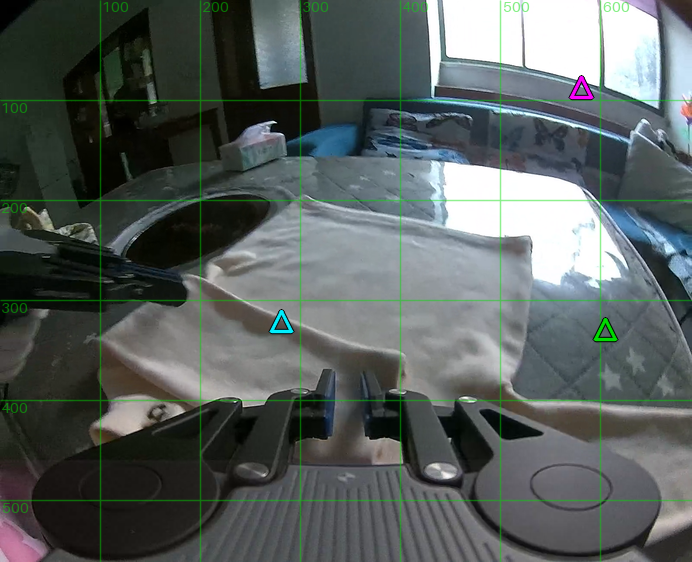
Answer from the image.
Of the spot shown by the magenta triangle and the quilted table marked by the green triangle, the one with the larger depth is the spot shown by the magenta triangle.
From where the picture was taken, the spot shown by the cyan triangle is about 0.22 m away.
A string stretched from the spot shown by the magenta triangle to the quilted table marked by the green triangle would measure 2.69 m.
